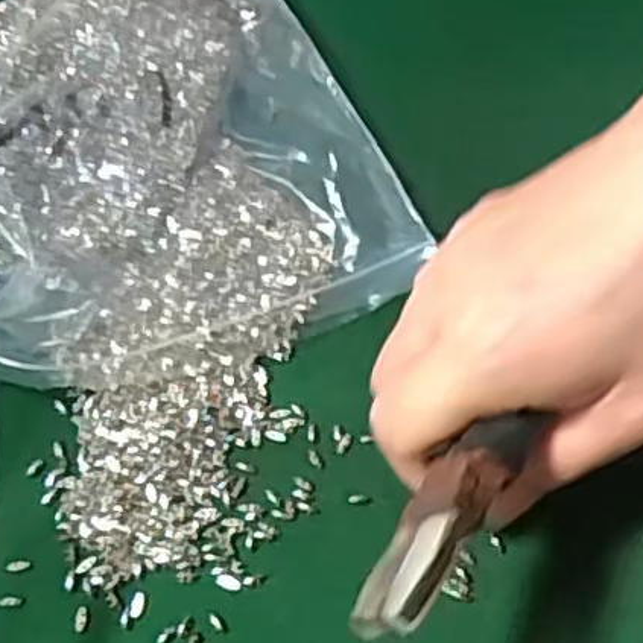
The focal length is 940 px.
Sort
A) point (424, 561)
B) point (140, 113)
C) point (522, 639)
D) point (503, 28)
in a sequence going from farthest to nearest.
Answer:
point (503, 28)
point (140, 113)
point (522, 639)
point (424, 561)

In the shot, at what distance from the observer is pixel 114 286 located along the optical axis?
30.5 centimetres

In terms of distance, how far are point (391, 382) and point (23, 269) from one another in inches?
5.40

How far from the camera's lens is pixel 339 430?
0.29 m

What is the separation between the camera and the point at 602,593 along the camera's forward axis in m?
0.26

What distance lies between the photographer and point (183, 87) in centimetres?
32.8

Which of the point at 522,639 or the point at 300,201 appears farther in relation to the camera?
the point at 300,201

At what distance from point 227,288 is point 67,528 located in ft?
0.29

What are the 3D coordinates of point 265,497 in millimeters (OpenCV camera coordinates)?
(-17, 52, 279)

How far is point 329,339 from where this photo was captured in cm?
29.9

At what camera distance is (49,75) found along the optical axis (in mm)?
318

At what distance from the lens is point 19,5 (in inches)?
13.27

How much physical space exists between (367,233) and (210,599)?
0.13 meters

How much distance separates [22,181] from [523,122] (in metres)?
0.18

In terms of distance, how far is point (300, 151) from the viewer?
1.072 feet

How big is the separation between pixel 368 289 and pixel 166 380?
0.07 m

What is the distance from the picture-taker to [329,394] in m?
0.29

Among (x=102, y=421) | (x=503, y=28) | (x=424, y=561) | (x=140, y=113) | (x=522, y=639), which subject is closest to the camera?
(x=424, y=561)

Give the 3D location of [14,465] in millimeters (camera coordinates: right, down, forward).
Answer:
(-94, 44, 287)

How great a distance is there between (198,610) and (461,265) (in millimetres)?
125

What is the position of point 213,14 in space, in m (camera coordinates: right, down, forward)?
(-0.040, -0.113, 0.345)

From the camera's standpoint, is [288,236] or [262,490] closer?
[262,490]

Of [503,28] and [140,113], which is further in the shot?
[503,28]
